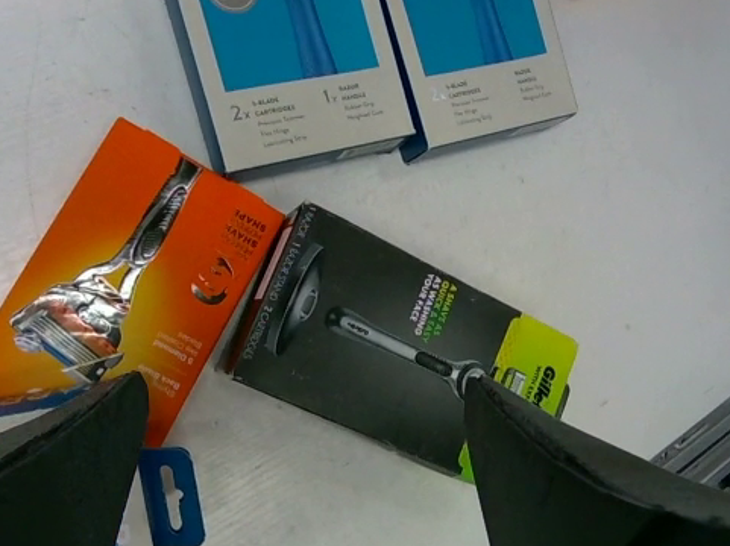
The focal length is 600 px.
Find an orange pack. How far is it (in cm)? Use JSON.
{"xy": [137, 276], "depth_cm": 30.1}
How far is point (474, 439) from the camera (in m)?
0.14
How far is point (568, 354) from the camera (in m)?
0.34
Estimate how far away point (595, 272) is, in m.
0.42
